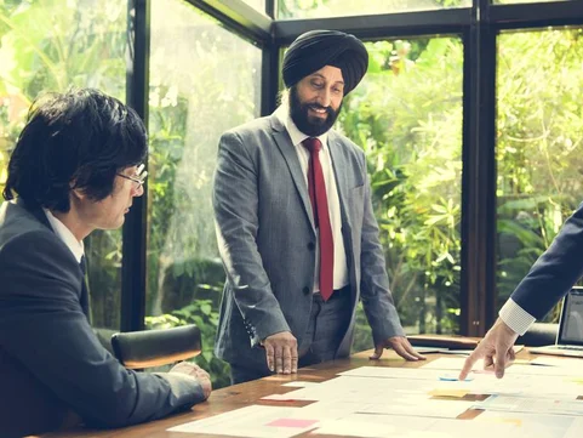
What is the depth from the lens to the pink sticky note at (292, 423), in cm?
168.3
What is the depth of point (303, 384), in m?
2.266
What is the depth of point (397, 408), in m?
1.879
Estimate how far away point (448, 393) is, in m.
2.137
